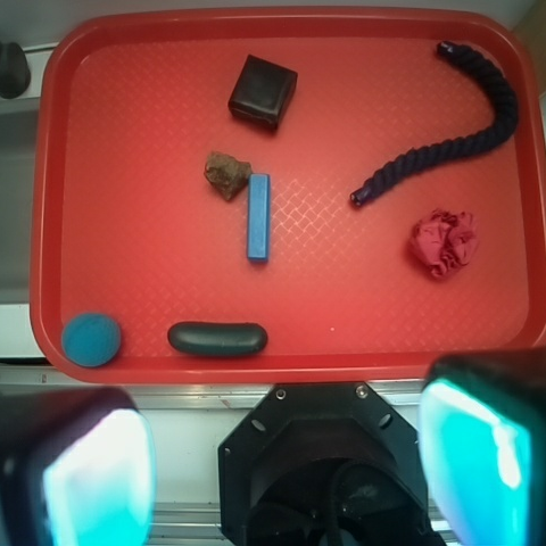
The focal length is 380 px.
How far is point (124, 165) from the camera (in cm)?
31.3
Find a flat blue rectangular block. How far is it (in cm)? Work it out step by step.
Pixel: (258, 217)
Opposite edges: (258, 174), (258, 261)
Size in the image = 261 − 174 = 87 px
Physical size ≈ 6.6 cm
Distance from the camera = focal length × physical size ÷ size in the image = 380 × 6.6 ÷ 87 = 28.8 cm
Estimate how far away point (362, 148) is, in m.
0.319
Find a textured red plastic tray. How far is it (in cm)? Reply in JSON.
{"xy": [147, 135], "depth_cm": 31.6}
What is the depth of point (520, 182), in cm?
31.9
